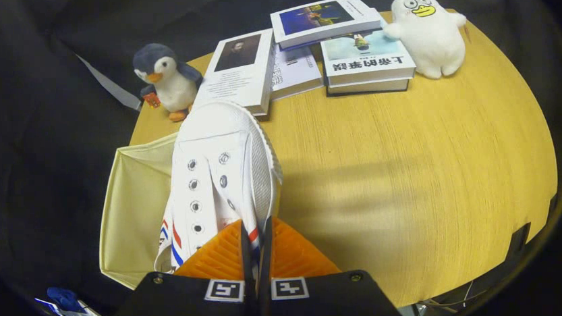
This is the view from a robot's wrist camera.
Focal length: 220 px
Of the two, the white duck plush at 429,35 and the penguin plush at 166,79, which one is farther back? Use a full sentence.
Looking at the white duck plush at 429,35 and the penguin plush at 166,79, the one further back is the penguin plush.
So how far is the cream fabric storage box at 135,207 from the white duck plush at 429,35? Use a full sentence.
The 3D distance between the cream fabric storage box at 135,207 and the white duck plush at 429,35 comes to 66.0 centimeters.
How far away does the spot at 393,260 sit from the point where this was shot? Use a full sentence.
The estimated depth of the spot at 393,260 from the camera is 28.4 centimeters.
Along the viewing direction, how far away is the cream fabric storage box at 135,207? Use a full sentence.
Judging by eye, the cream fabric storage box at 135,207 is 34.3 centimeters from the camera.
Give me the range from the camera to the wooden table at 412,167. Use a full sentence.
The scene depth at the wooden table at 412,167 is 32.7 centimeters.
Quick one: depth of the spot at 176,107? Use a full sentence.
The distance between the lens and the spot at 176,107 is 51.4 centimeters.
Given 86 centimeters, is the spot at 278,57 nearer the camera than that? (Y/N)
Y
